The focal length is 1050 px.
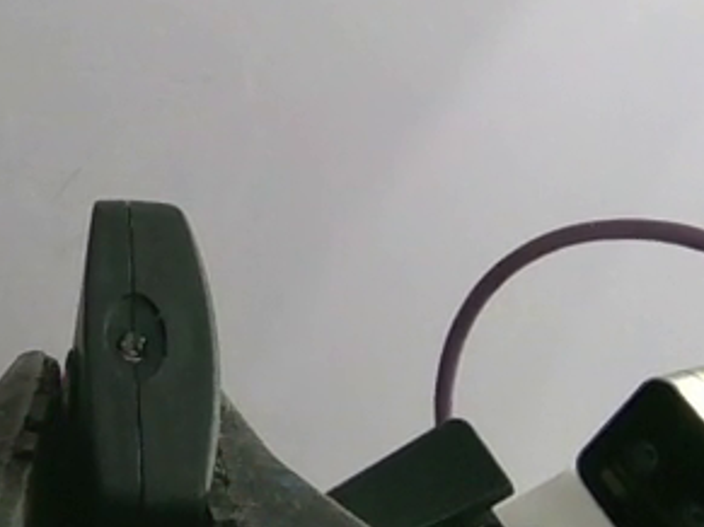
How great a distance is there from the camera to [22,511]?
91 mm

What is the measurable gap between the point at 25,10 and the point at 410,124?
29.3 cm

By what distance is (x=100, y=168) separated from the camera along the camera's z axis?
77.2 cm

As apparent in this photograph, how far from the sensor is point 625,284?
82.9 cm

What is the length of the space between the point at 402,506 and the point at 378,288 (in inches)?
21.99

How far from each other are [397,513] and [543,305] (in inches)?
23.11

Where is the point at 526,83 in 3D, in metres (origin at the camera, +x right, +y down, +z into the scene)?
(0.119, -0.128, 0.781)

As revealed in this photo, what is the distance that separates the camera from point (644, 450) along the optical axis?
0.885 ft

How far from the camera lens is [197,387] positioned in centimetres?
9.9

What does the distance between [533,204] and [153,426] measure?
728 mm

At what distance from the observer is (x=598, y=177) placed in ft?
2.638

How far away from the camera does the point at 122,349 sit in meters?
0.099

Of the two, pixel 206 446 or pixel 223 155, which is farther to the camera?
pixel 223 155

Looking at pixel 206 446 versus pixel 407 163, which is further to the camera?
pixel 407 163

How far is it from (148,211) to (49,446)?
1.14 inches

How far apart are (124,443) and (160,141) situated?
2.282 feet

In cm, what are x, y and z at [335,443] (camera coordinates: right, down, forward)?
(-1.7, 14.3, 84.9)

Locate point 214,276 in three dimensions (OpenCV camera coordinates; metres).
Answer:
(-0.107, 0.010, 0.802)

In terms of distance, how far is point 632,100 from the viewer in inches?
31.12

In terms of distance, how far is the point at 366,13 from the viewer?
2.491 feet
